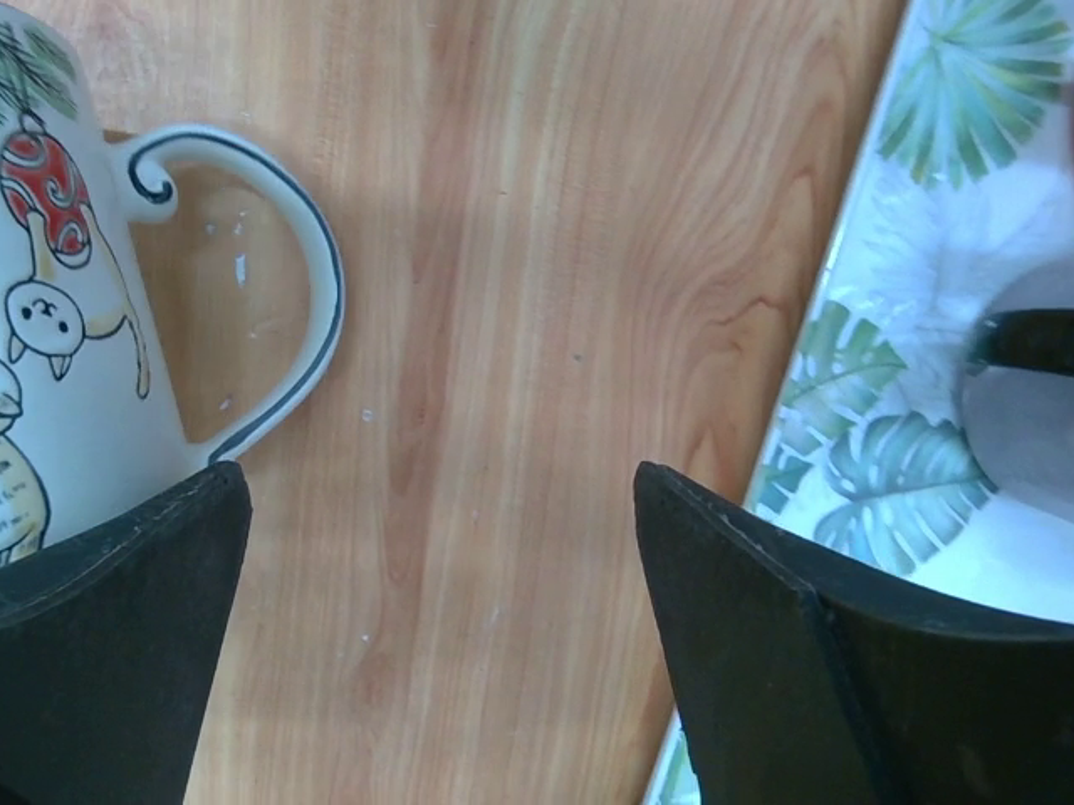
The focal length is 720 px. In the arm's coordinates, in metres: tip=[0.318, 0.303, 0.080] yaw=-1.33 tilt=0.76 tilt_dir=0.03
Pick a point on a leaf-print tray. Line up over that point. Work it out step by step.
Leaf-print tray: pixel (969, 205)
Going straight down, the gripper lands at: (386, 431)
Gap right in the picture ≈ 0.178 m
Gap up in the picture ≈ 0.066 m
Picture right, in the arm's axes = (cos(yaw), sin(yaw)) = (cos(-1.33), sin(-1.33)) = (0.238, -0.971)
Picture up, in the arm's axes = (-sin(yaw), cos(yaw)) = (0.971, 0.238)
Move = gap right × picture right + gap up × picture up = 0.178 × (0.238, -0.971) + 0.066 × (0.971, 0.238) = (0.106, -0.157) m
New position = tip + move = (0.318, 0.303) + (0.106, -0.157) = (0.424, 0.146) m
Length of the move = √(0.106² + (-0.157)²) = 0.189 m
Lined up already (within 0.02 m)? 0.189 ≥ 0.02, so no
